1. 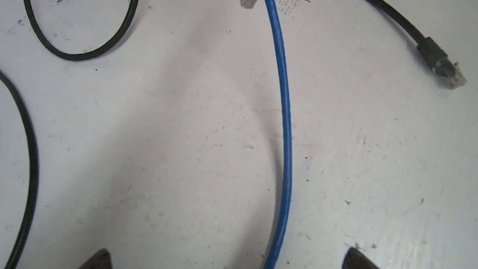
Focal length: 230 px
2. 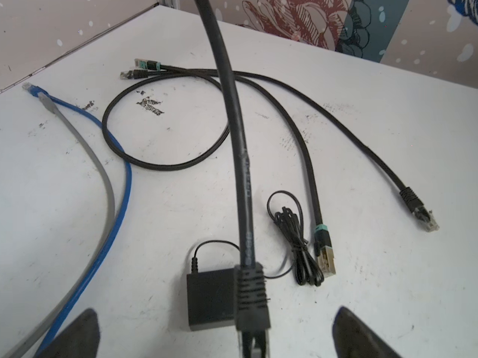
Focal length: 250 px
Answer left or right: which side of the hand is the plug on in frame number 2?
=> Right
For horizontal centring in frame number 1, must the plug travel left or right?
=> Left
